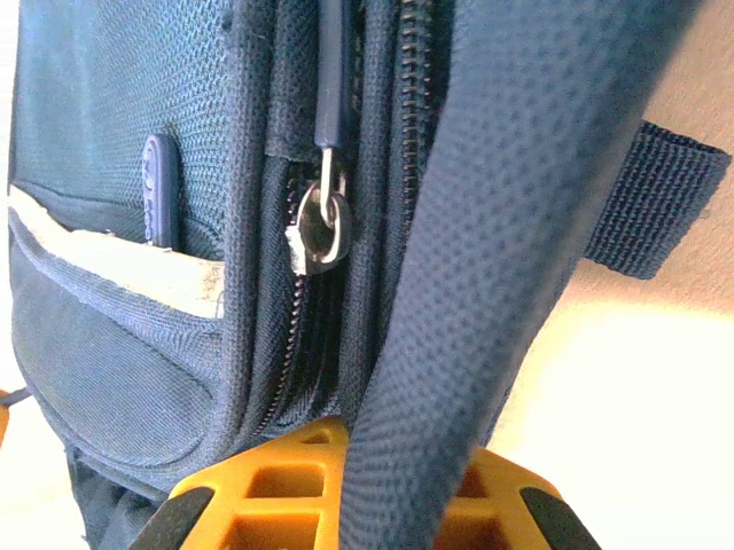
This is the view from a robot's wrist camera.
pixel (653, 339) depth estimate: 10.8 cm.
the metal zipper slider at pixel (319, 229) depth value: 7.4 cm.
camera range to the dark blue shoulder strap at pixel (482, 288): 4.8 cm.
camera distance pixel (180, 453) minus pixel (293, 276): 2.3 cm.
pixel (623, 212) z-depth: 9.0 cm.
camera-to-pixel (209, 492) distance: 6.2 cm.
